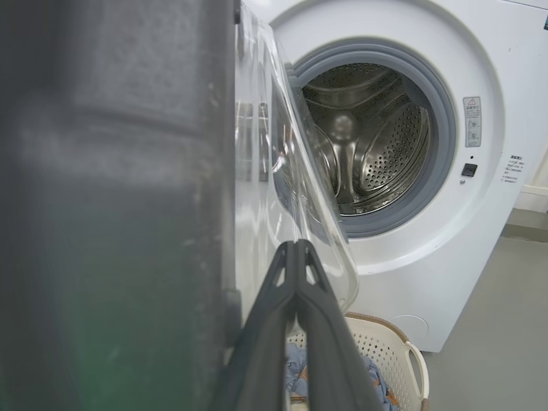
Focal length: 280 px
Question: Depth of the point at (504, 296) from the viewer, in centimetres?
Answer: Approximately 81.4 cm.

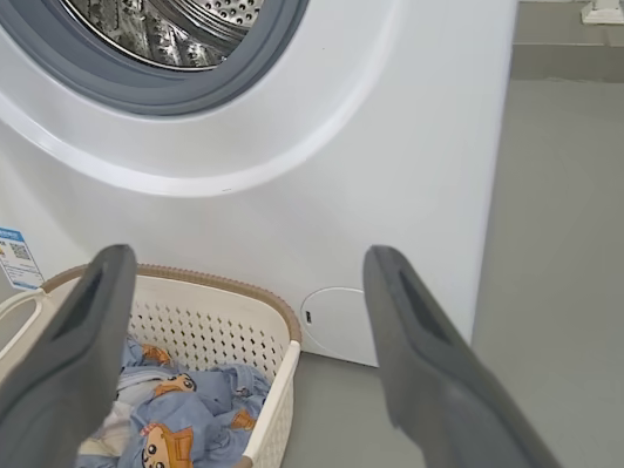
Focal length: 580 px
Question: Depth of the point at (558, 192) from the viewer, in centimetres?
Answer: Approximately 83.2 cm.

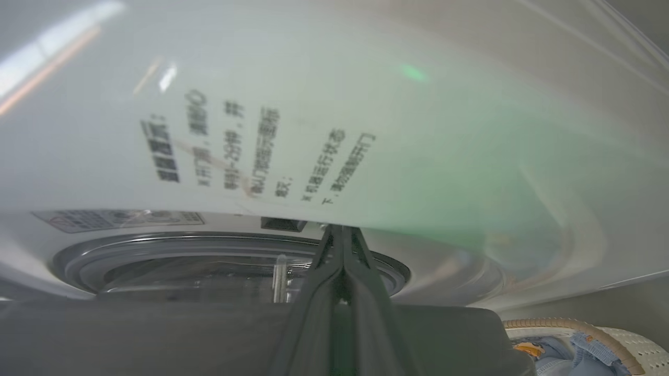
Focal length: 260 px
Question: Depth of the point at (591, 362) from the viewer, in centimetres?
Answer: Approximately 31.5 cm.

